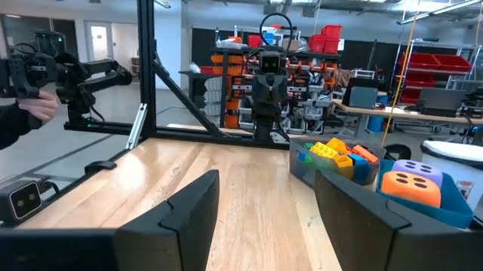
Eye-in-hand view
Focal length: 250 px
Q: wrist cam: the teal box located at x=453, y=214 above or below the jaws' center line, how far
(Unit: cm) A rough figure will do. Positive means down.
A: 17
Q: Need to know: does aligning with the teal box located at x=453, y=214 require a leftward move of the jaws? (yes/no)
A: no
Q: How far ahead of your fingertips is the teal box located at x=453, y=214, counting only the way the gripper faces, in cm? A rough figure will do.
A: 19
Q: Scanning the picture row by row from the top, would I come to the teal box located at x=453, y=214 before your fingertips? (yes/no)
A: no
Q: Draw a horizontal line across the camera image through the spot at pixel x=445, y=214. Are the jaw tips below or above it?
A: above
